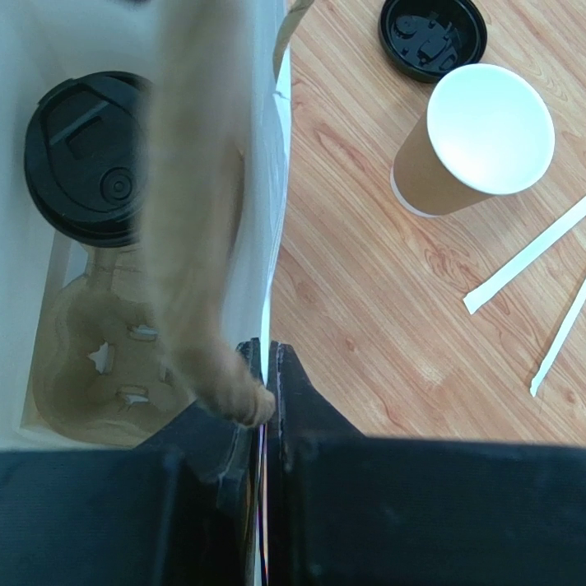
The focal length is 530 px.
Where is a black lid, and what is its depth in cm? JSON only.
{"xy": [430, 30], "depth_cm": 44.6}
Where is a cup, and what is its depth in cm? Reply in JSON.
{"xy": [475, 155], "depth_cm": 33.2}
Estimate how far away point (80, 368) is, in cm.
32.5
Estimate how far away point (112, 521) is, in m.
0.032
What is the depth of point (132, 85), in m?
0.266
